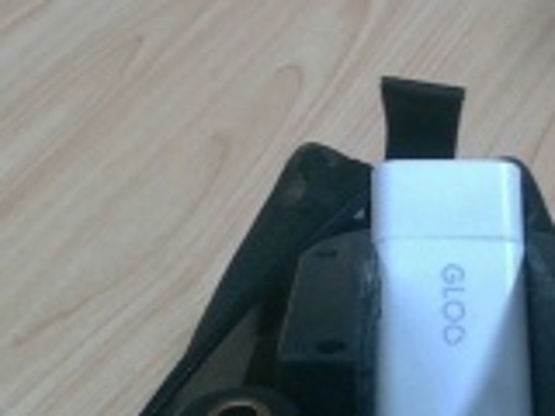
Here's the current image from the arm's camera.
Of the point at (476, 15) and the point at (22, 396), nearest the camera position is the point at (22, 396).
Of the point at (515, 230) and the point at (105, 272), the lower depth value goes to the point at (515, 230).
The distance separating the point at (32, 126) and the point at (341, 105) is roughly 11 centimetres.
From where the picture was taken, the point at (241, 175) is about 26 centimetres away.
